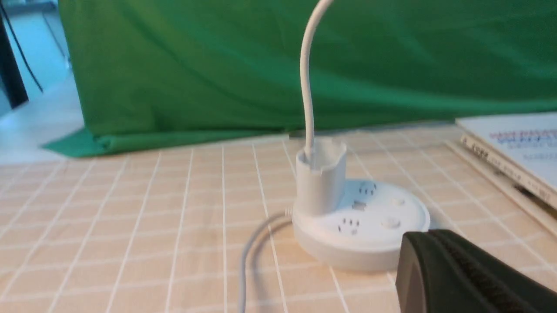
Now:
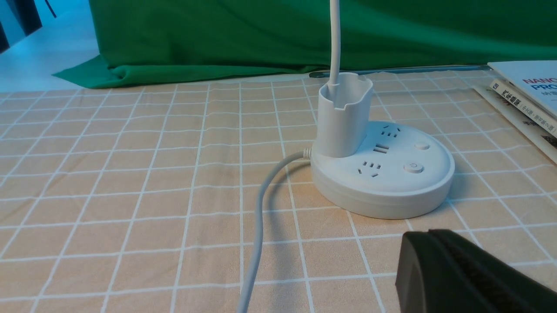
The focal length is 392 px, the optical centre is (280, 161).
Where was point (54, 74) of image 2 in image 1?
[40, 146]
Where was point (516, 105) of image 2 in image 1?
[485, 157]
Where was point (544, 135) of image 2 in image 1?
[513, 184]
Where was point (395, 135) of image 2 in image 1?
[372, 192]
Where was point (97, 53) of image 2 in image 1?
[82, 125]
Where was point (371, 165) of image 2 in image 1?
[350, 222]
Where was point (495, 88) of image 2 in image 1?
[465, 142]
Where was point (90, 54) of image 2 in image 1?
[75, 126]
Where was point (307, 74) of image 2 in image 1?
[287, 135]
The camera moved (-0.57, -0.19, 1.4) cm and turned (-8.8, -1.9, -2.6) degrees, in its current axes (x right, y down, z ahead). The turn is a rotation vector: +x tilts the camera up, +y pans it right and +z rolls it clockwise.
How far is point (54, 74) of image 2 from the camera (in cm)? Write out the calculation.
In image 1: (40, 146)
Lens distortion: small
Corrected for the turn = (40, 146) rotated by (8.8, 1.9, 2.6) degrees = (55, 75)
Disparity in x = 55 - 54 = 1 px, too small to triangulate
Depth ~ 63.8 cm
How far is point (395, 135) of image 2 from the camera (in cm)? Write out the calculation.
In image 1: (372, 192)
Lens distortion: small
Corrected for the turn = (372, 192) rotated by (8.8, 1.9, 2.6) degrees = (386, 136)
Disparity in x = 386 - 395 = -9 px, too small to triangulate
Depth ~ 40.9 cm
